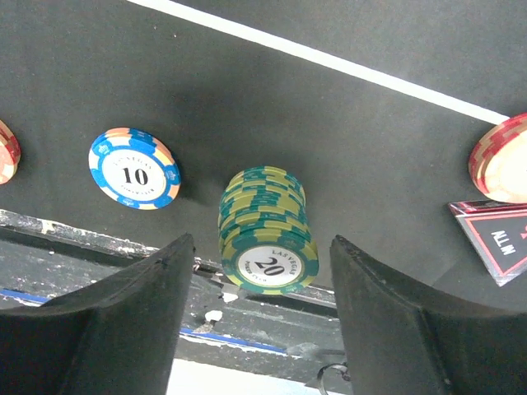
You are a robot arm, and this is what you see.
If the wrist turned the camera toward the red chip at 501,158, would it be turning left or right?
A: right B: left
A
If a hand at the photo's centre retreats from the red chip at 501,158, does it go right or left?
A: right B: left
B
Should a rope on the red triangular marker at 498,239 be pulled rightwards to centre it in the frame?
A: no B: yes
A
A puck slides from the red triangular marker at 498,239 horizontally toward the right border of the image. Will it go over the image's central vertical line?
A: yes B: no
B
